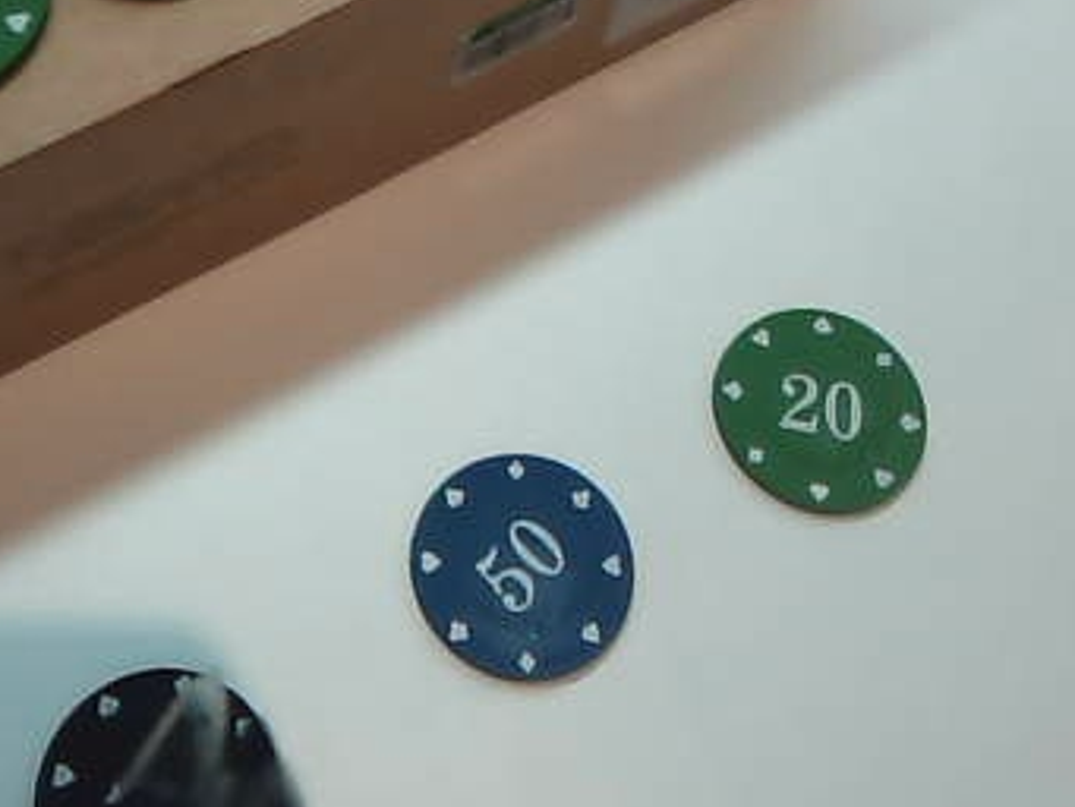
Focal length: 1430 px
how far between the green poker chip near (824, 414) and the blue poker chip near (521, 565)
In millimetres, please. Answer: About 64 millimetres apart.
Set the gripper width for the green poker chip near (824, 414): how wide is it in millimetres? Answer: Maybe 39 millimetres.
